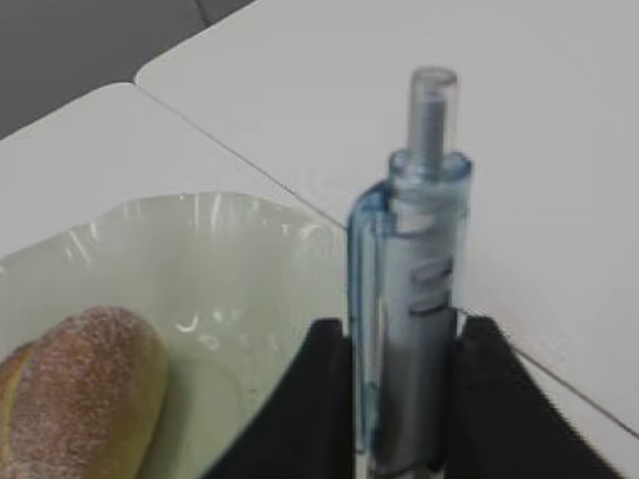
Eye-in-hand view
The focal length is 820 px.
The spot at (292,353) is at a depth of 38.7cm.
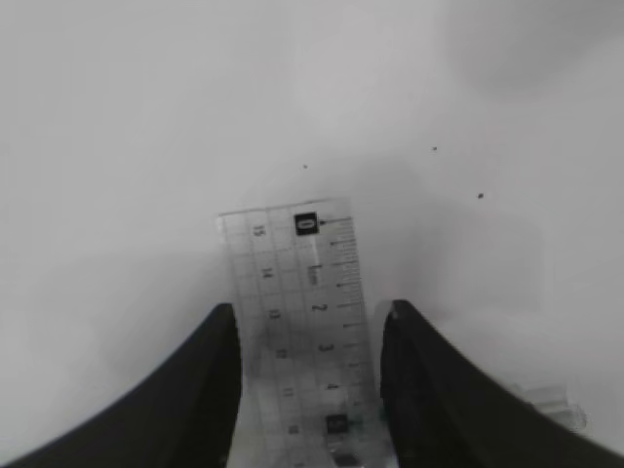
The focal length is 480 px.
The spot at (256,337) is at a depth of 11.3cm.
